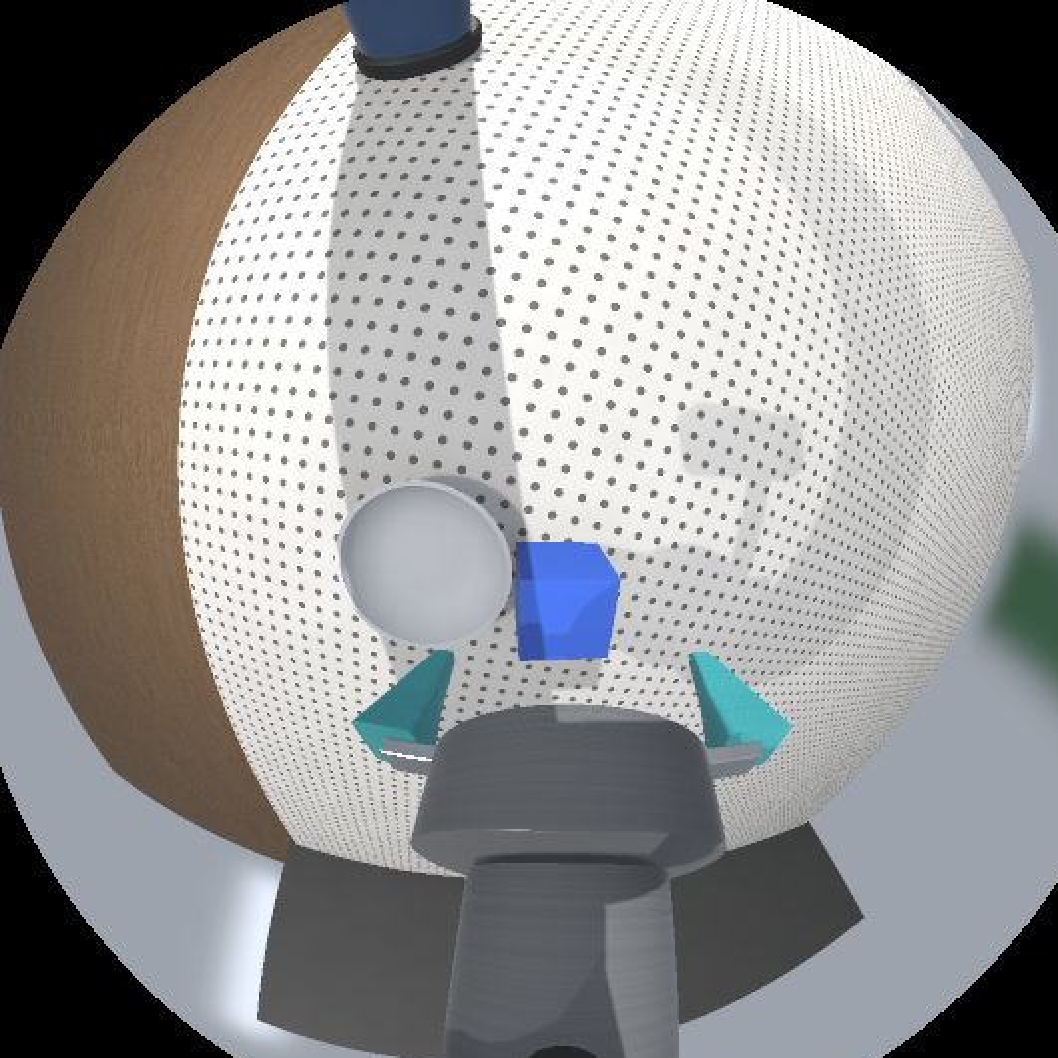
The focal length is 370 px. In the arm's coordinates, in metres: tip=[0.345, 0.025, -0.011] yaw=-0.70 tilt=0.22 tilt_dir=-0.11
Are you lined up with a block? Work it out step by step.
Block: pixel (564, 600)
Spot straight below the gripper: (557, 605)
Offset right in the picture ≈ 0.004 m
Offset up in the picture ≈ 0.003 m
Picture right, in the arm's axes = (cos(yaw), sin(yaw)) = (cos(-0.70), sin(-0.70)) = (0.765, -0.644)
Picture up, in the arm's axes = (-sin(yaw), cos(yaw)) = (0.644, 0.765)
Move = offset right × picture right + offset up × picture up = 0.004 × (0.765, -0.644) + 0.003 × (0.644, 0.765) = (0.005, 0.000) m
New position = tip + move = (0.345, 0.025) + (0.005, 0.000) = (0.350, 0.025) m
Length of the move = √(0.005² + 0.000²) = 0.005 m
Lined up (within 0.02 m)? 0.005 < 0.02, so yes
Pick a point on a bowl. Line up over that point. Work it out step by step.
Bowl: pixel (423, 564)
Spot straight below the gripper: (557, 605)
Offset right in the picture ≈ -0.075 m
Offset up in the picture ≈ 0.007 m
Picture right, in the arm's axes = (cos(yaw), sin(yaw)) = (cos(-0.70), sin(-0.70)) = (0.765, -0.644)
Picture up, in the arm's axes = (-sin(yaw), cos(yaw)) = (0.644, 0.765)
Move = offset right × picture right + offset up × picture up = -0.075 × (0.765, -0.644) + 0.007 × (0.644, 0.765) = (-0.053, 0.054) m
New position = tip + move = (0.345, 0.025) + (-0.053, 0.054) = (0.292, 0.079) m
Length of the move = √((-0.053)² + 0.054²) = 0.076 m
Lined up before the move (within 0.02 m)? 0.076 ≥ 0.02, so no
